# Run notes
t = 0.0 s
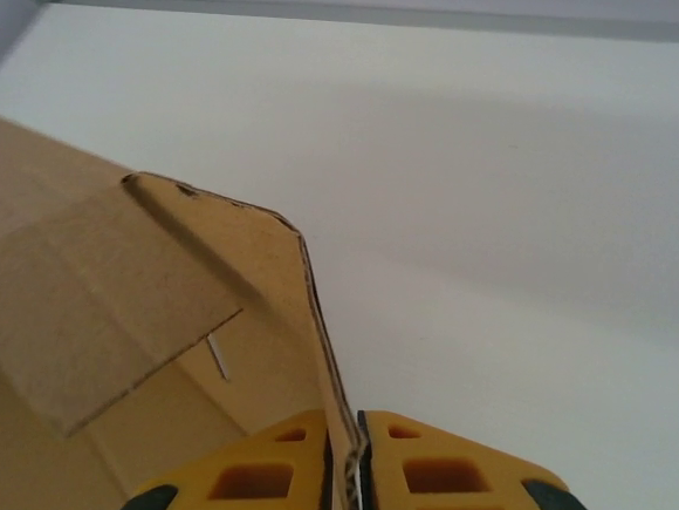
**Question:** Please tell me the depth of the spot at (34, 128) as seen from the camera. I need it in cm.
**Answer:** 55.5 centimetres

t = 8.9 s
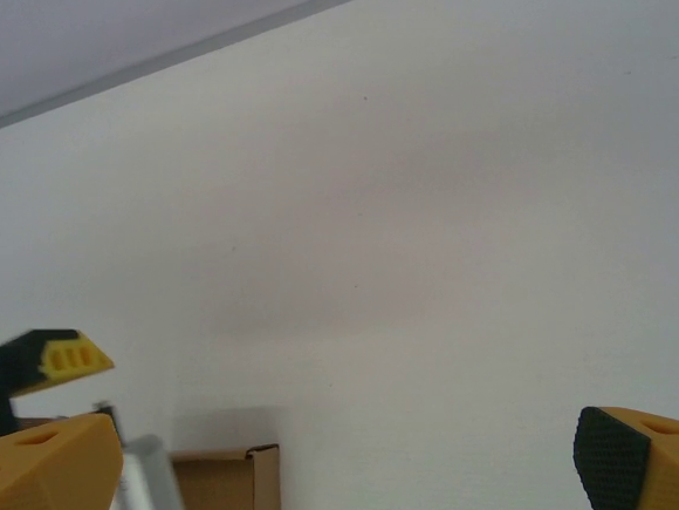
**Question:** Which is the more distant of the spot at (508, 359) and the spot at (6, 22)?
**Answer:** The spot at (6, 22)

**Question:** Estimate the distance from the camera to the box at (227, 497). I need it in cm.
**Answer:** 32.2 centimetres

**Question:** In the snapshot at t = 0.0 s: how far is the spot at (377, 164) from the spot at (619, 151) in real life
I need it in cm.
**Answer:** 18.0 centimetres

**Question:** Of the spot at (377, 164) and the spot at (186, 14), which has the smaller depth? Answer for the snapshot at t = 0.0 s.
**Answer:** The spot at (377, 164)

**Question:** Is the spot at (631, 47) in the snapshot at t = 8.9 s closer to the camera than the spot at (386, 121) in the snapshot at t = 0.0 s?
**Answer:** Yes

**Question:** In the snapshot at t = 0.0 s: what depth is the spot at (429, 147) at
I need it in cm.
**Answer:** 37.4 centimetres

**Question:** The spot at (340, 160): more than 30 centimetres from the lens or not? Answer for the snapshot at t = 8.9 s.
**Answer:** Yes

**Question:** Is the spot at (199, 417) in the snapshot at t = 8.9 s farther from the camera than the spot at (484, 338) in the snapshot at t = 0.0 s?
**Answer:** Yes

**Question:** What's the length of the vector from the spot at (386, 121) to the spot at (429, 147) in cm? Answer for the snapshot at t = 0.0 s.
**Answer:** 4.9 centimetres

